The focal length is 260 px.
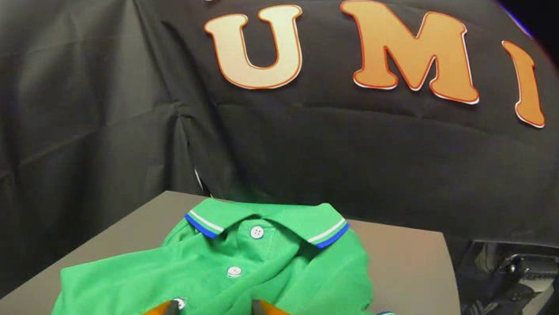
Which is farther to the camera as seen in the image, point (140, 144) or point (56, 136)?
point (140, 144)

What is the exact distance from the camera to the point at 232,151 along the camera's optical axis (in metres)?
0.989

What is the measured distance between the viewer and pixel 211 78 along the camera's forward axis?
0.893 meters

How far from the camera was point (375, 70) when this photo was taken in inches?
26.20

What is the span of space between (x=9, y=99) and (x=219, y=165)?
84.6 cm

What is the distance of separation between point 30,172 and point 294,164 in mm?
829

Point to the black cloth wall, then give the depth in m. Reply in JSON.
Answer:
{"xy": [20, 110], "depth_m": 0.427}

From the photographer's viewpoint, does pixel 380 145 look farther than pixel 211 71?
No

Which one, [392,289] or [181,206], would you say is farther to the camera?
[181,206]

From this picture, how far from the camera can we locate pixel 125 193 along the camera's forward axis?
75.3 centimetres

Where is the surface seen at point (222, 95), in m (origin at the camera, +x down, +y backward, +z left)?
(-0.265, -0.904, 0.193)

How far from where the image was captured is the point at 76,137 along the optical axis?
597 millimetres

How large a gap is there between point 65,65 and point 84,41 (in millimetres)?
123

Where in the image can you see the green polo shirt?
(225,283)

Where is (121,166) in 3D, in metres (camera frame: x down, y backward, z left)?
(0.017, -0.737, 0.512)

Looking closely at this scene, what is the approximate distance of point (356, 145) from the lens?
0.771 m

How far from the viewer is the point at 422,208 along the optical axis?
726 millimetres

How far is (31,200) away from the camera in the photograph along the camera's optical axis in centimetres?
45.5

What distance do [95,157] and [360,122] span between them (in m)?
0.808
